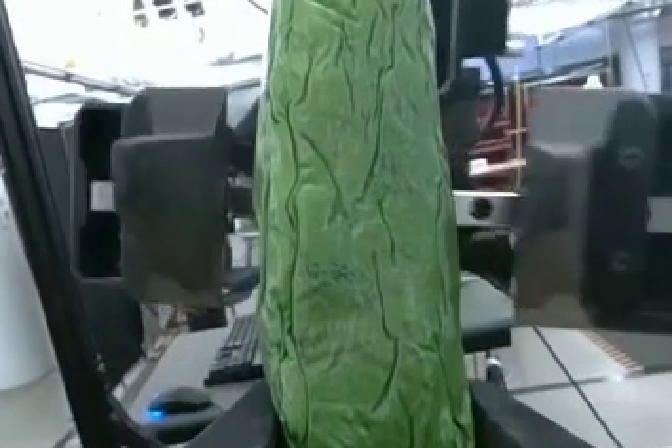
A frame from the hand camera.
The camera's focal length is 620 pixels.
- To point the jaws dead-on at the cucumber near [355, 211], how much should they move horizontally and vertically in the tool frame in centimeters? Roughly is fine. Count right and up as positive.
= (+0, +4)
